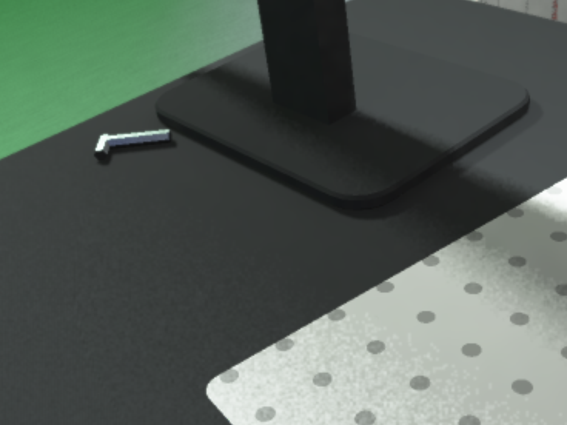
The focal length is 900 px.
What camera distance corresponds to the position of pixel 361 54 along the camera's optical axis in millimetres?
651

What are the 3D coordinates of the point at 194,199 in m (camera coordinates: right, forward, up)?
(-0.053, 0.535, 0.008)

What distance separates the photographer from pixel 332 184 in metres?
0.510

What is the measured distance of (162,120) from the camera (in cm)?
62.1

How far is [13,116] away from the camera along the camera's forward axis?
2.189 meters

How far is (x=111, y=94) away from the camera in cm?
221.7

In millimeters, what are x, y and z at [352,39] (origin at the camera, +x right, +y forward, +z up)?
(52, 676, 132)

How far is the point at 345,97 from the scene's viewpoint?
1.869ft

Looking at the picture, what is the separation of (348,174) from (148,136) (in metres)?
0.153

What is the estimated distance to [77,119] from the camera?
2.127 meters

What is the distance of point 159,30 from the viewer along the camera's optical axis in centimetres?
253.8

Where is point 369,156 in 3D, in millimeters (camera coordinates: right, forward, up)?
(51, 530, 33)

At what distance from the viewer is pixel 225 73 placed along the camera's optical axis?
0.655 metres
